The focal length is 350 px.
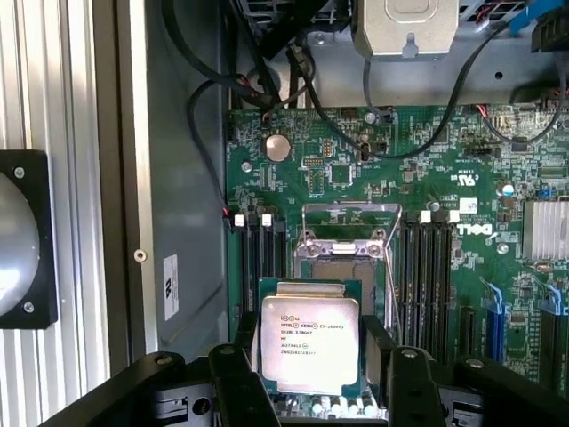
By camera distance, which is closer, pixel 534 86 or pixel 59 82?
pixel 534 86

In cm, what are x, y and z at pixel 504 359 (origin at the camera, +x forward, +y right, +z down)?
(27.2, 17.3, 11.2)

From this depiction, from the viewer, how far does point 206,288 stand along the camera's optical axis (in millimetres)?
233

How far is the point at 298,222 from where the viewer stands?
27.6 centimetres

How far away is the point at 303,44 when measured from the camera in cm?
27.8

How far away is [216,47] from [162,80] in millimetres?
112

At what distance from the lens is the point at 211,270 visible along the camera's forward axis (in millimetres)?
245

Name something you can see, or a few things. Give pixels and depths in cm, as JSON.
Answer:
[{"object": "socket", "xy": [348, 253], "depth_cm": 26.8}, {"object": "cpu", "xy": [308, 329], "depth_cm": 13.8}, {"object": "green motherboard", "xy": [444, 169], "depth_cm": 26.4}]

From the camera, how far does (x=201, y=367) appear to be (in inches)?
4.11

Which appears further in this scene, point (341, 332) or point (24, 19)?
point (24, 19)

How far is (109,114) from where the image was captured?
0.123 meters

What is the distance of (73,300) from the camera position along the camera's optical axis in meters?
0.321

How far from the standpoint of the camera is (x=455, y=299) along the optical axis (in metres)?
0.271

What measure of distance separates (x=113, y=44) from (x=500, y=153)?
10.29 inches

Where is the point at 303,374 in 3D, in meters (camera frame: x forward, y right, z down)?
(0.138, 0.008, 0.062)

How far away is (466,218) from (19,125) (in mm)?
388

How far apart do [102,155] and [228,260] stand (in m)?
0.168
